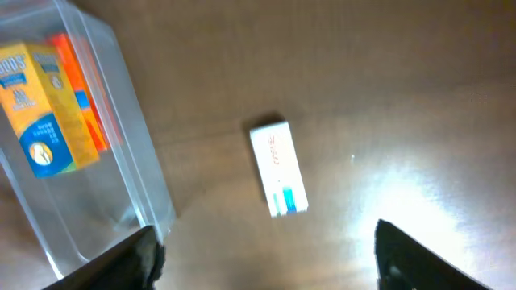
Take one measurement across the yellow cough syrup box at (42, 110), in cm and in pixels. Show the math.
Real size: about 14.1 cm
Edges: (16, 44), (66, 170)
Size in pixels = sqrt((66 - 16)^2 + (170 - 44)^2) = 136 px
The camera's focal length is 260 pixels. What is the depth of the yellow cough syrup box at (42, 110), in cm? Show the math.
Depth = focal length * real size / size in pixels = 260 * 14.1 / 136 = 27.0 cm
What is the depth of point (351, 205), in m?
0.381
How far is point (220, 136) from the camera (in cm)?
36.8
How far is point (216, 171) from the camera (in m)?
0.380
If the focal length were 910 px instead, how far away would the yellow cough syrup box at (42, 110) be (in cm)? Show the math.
Depth = focal length * real size / size in pixels = 910 * 14.1 / 136 = 94.3 cm
